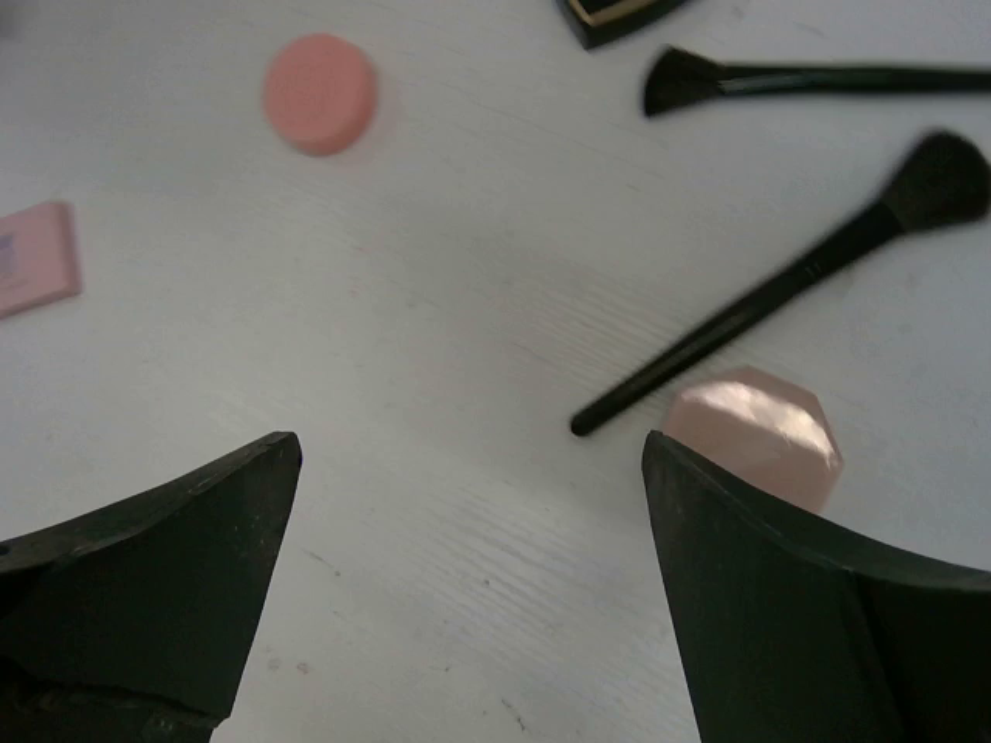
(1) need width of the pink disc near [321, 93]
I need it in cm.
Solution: Roughly 5.1 centimeters
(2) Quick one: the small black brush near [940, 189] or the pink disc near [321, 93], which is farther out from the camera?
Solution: The pink disc
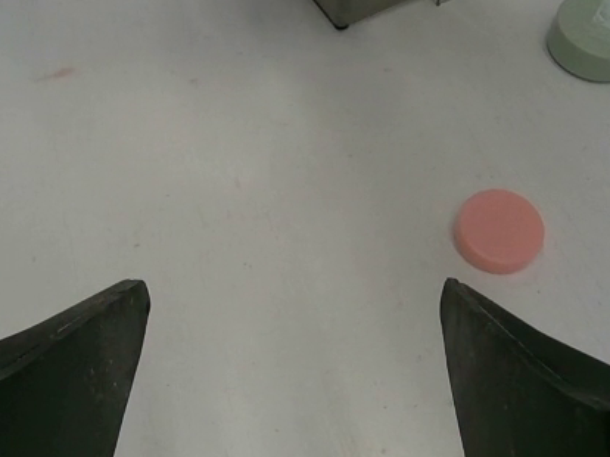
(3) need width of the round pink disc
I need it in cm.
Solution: Roughly 5.5 centimeters
